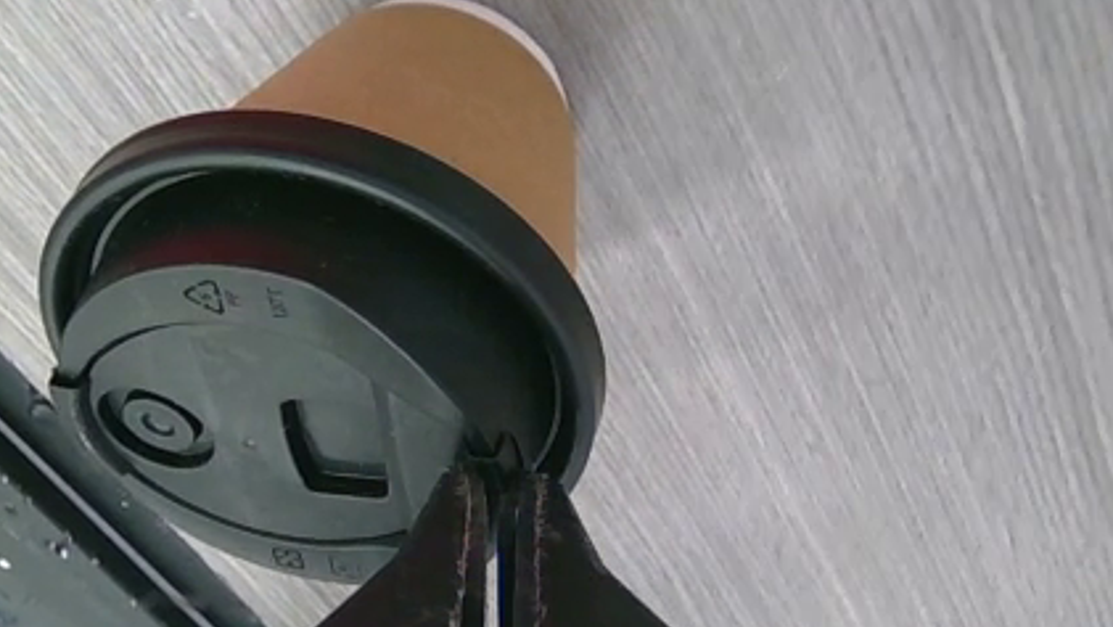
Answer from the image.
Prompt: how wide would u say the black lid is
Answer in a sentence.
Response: In reality, the black lid is 84 millimetres wide.

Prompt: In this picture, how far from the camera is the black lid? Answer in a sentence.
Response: The black lid sits 133 millimetres from the camera.

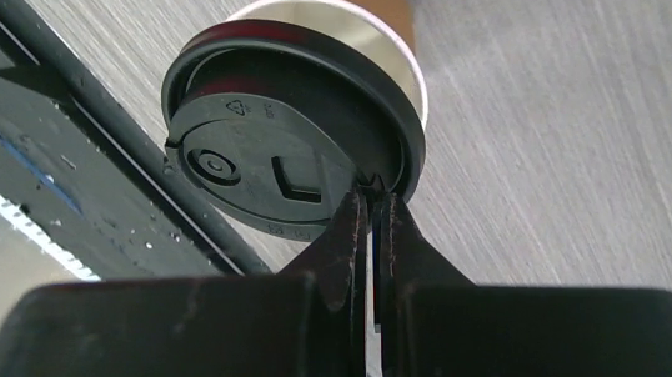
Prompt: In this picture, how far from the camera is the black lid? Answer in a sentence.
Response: The black lid sits 133 millimetres from the camera.

